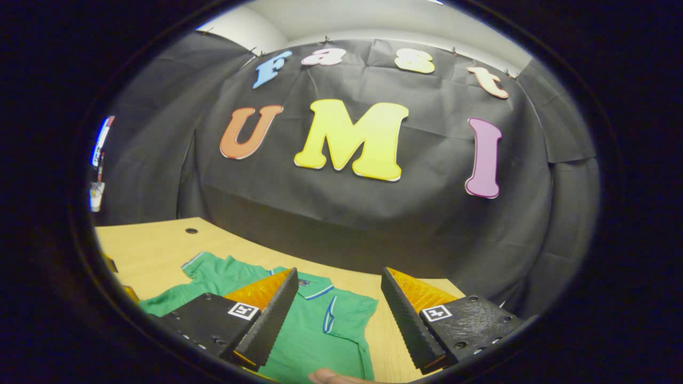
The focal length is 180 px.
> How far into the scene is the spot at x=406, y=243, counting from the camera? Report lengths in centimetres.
Approx. 48.5 cm
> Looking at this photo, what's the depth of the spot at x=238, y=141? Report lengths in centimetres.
Approx. 59.8 cm
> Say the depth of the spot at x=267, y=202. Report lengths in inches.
Approx. 21.1 in
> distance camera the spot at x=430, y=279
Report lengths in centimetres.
Approx. 49.7 cm
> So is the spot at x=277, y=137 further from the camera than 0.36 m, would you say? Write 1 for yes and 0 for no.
1
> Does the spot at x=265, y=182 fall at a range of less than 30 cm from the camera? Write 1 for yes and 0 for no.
0
